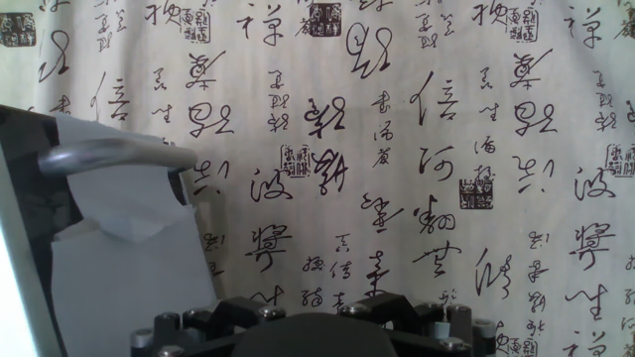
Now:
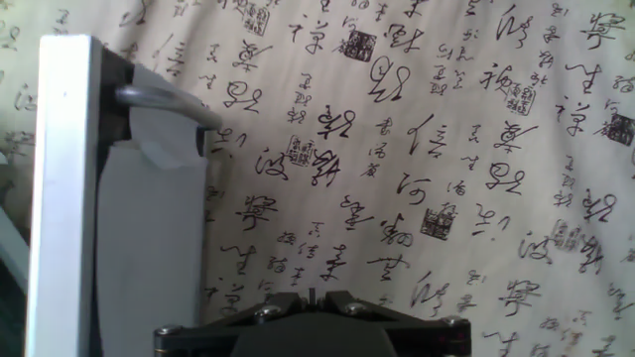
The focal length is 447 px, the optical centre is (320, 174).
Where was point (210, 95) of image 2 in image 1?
[172, 130]
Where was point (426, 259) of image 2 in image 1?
[476, 236]
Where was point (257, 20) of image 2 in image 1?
[198, 26]
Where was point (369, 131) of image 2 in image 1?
[366, 113]
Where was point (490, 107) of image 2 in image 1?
[492, 44]
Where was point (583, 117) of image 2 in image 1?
[598, 23]
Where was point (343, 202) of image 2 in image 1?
[364, 203]
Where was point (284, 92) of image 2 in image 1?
[256, 100]
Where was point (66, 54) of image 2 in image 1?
out of view
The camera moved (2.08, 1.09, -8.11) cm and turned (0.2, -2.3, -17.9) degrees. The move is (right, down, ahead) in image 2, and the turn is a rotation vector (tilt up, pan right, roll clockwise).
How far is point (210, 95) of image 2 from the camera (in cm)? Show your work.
Match in image 1: (172, 130)
Lens distortion: small
Without the rotation = (172, 130) rotated by (-0.2, 2.3, 17.9) degrees = (212, 92)
Parallax in y = 92 - 95 = -3 px, too small to triangulate
Depth by eye ≈ 50.7 cm
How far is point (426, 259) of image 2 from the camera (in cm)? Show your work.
Match in image 1: (476, 236)
Lens distortion: small
Without the rotation = (476, 236) rotated by (-0.2, 2.3, 17.9) degrees = (469, 287)
Parallax in x = 469 - 426 = 43 px
Pixels from centre = 469 - 320 = 149 px
Depth = (focal length × move right - pixels from centre × move ahead) / parallax = (447 × 2.08 - 149 × (-8.11)) / 43 = (929.76 - (-1208.39)) / 43 = 2138.15 / 43 = 49.7 cm
